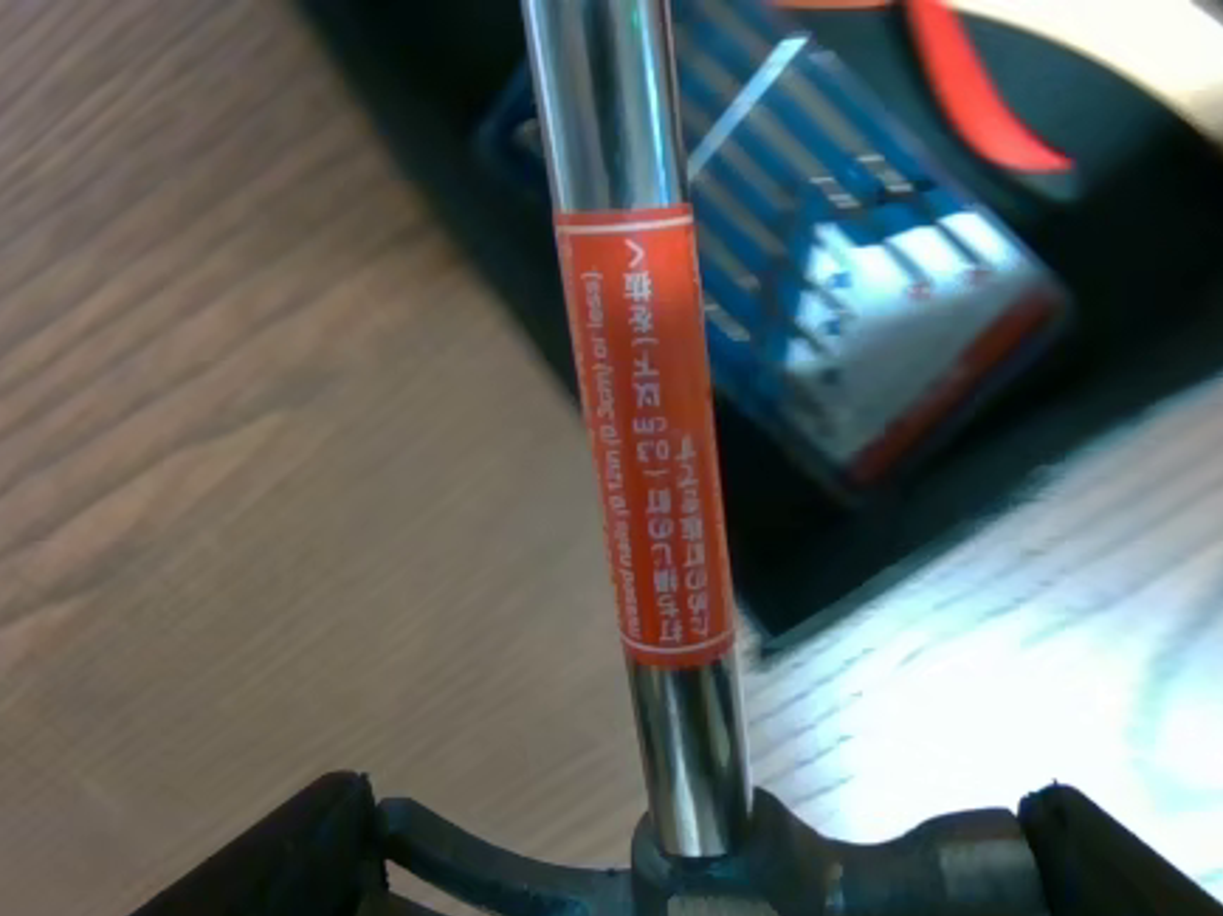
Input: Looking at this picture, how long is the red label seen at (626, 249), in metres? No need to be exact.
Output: 0.04
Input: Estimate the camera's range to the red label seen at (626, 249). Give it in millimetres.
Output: 68
